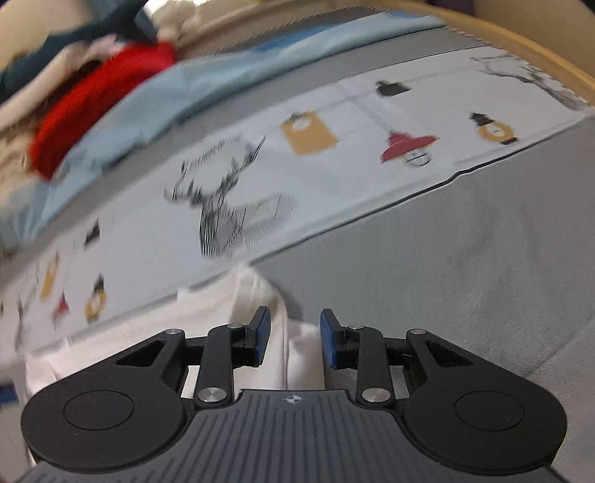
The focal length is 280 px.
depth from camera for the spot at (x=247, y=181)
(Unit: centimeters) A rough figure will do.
35 centimeters
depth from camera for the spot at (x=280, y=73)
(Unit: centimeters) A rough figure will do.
55 centimeters
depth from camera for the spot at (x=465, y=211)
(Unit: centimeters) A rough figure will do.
23 centimeters
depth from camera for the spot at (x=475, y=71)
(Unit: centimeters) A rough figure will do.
35 centimeters
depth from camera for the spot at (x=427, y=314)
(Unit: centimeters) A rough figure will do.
19 centimeters
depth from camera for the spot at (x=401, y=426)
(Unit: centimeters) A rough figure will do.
5 centimeters
